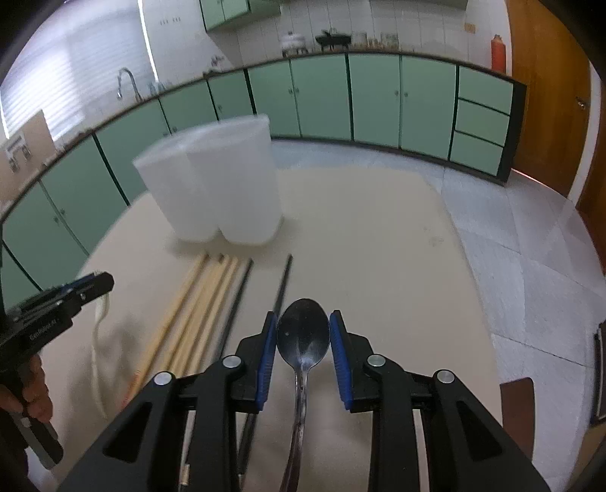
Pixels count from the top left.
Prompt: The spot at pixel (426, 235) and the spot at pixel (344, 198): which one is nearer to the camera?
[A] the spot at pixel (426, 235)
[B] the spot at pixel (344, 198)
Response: A

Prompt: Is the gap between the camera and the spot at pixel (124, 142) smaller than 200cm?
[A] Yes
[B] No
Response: A

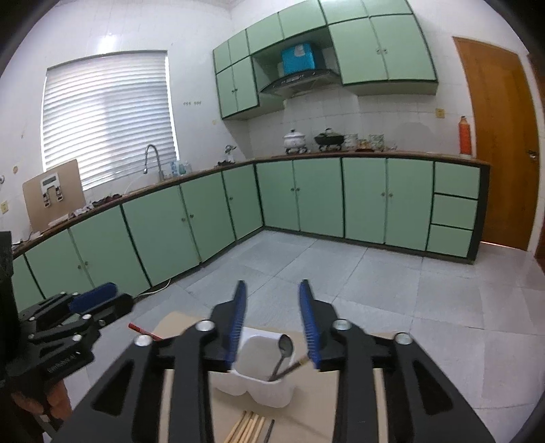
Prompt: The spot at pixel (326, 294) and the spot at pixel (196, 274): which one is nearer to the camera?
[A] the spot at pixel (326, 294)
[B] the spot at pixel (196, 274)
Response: A

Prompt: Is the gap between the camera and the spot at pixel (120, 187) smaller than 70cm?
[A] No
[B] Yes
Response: A

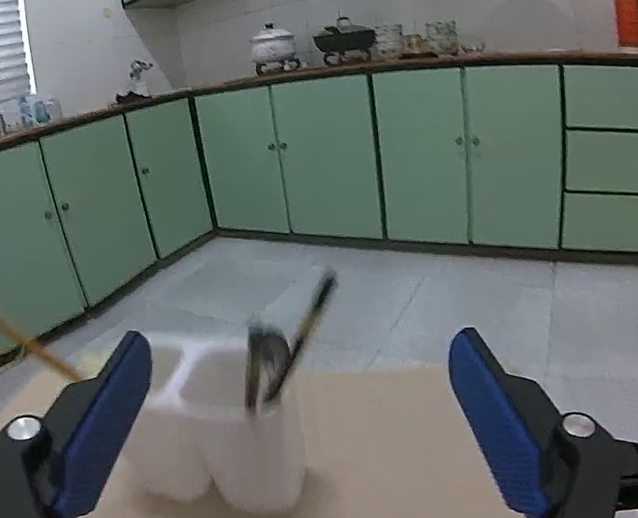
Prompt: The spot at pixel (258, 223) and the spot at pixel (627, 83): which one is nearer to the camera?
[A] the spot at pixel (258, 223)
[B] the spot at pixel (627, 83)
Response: B

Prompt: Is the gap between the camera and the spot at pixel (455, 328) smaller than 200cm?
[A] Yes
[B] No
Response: A

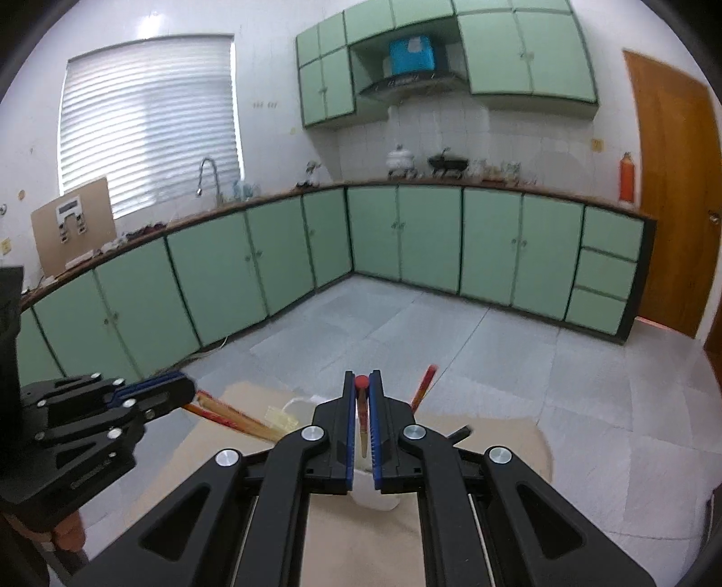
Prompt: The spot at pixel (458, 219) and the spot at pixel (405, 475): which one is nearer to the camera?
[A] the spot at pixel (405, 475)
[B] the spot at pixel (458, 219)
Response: A

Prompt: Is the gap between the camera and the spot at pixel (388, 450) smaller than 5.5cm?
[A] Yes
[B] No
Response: B

